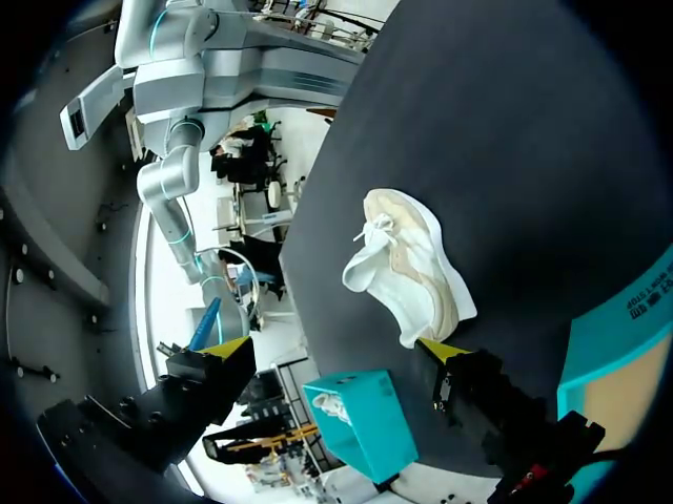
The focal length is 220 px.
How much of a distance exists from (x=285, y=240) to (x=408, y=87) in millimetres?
886

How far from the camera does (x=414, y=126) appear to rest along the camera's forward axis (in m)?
0.327

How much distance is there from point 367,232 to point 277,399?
2.747 meters

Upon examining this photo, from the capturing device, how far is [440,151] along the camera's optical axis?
29.7 centimetres

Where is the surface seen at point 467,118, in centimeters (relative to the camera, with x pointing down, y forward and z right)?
(-20.6, 23.6, 19.6)

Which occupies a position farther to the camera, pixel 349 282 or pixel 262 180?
pixel 262 180

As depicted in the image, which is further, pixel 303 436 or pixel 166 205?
pixel 303 436

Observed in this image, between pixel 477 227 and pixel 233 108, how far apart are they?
79.0cm

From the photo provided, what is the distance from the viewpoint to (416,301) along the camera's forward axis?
0.299 metres

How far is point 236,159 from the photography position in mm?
3108

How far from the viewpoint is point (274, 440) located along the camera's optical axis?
5.863ft

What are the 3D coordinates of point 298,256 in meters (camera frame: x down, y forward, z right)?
(-0.004, 0.937, -0.155)

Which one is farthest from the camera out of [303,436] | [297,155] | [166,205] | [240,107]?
[297,155]

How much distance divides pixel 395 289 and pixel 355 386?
0.274m

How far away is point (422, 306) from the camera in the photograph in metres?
0.289

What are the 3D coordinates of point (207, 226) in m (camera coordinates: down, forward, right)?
(-0.544, 3.390, -2.201)

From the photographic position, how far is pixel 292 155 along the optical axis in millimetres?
2993

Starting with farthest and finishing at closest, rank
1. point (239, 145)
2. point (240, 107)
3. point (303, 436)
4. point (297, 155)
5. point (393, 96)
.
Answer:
point (239, 145) → point (297, 155) → point (303, 436) → point (240, 107) → point (393, 96)

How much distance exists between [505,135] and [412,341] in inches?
11.92

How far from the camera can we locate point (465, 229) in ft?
0.940

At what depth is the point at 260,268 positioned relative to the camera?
221.2 cm

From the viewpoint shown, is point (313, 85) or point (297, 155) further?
point (297, 155)

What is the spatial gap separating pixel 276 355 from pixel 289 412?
2.952 feet
